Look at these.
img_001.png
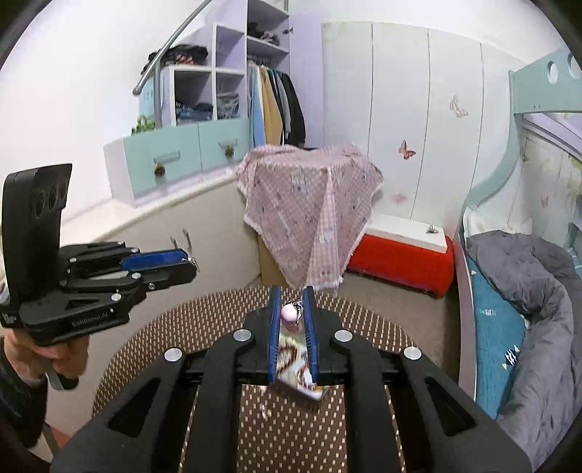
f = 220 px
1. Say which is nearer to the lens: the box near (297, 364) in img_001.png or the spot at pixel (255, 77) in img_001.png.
the box near (297, 364) in img_001.png
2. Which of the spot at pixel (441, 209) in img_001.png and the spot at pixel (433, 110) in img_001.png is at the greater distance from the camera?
the spot at pixel (441, 209) in img_001.png
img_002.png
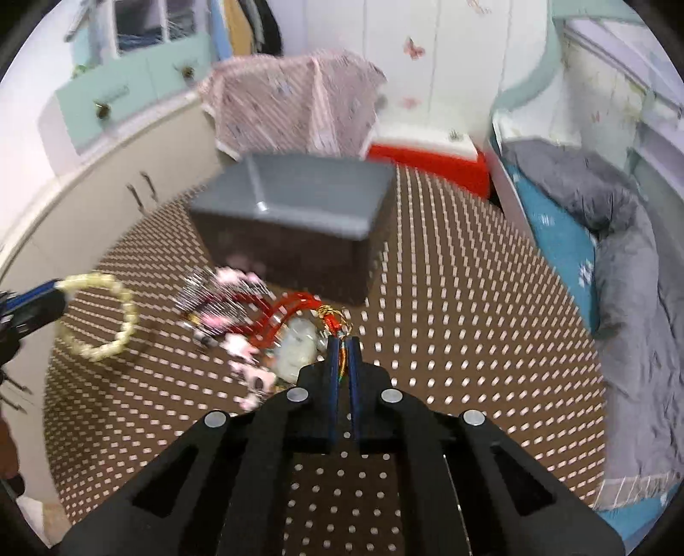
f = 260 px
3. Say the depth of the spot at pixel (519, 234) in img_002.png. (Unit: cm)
about 23.5 cm
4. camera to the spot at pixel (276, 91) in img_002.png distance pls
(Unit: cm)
about 74.5 cm
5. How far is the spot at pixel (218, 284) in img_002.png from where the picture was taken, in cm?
about 20.5 cm
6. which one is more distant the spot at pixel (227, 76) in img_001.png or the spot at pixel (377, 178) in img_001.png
the spot at pixel (377, 178) in img_001.png
